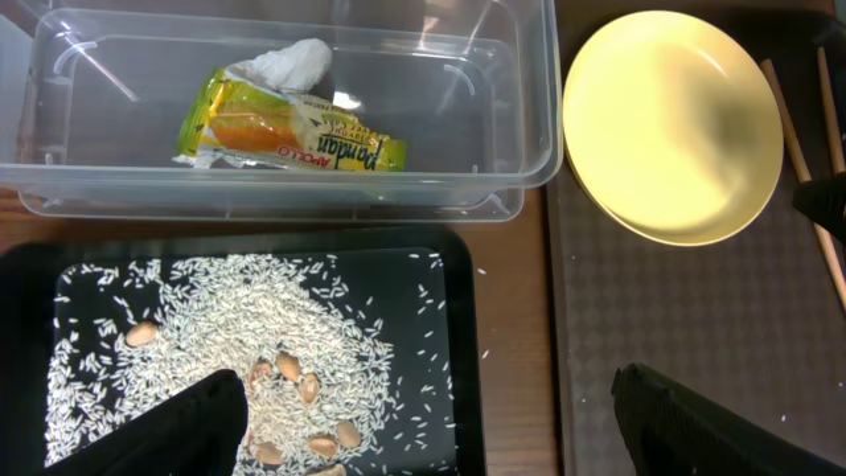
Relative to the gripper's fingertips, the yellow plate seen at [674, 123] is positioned 8 in to the right, 0 in up and 11 in forward.
